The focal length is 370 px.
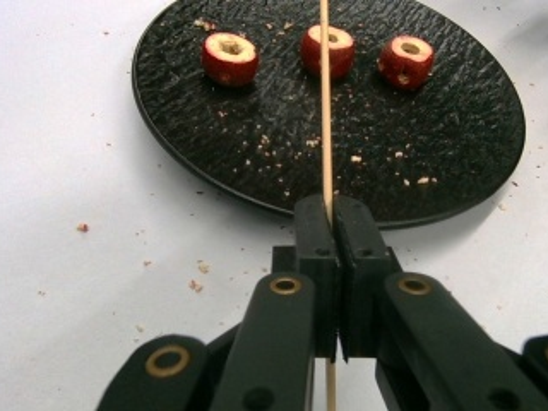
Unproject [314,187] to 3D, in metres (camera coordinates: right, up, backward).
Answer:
(0.018, 0.008, -0.161)

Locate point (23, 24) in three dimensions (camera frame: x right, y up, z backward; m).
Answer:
(-0.155, 0.112, -0.235)

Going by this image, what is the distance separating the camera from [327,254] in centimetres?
8.0

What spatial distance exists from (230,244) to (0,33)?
0.200 metres

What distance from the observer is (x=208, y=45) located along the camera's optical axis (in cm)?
18.8

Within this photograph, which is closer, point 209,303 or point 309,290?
point 309,290

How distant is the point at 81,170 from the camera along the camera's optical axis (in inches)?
6.89

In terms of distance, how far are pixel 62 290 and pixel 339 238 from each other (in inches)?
4.43

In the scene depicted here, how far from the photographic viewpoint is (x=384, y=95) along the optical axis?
0.213 m

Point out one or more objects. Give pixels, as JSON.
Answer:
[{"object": "skewer", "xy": [326, 112]}]

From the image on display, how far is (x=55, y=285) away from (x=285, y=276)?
11.0cm

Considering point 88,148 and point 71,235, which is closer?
point 71,235

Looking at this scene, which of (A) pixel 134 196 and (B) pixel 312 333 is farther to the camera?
(A) pixel 134 196

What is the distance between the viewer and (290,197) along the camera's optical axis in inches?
5.92

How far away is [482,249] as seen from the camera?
0.168 meters

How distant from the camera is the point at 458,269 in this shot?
0.526 ft

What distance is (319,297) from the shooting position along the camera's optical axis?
79 millimetres

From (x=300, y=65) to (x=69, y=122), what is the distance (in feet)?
0.425
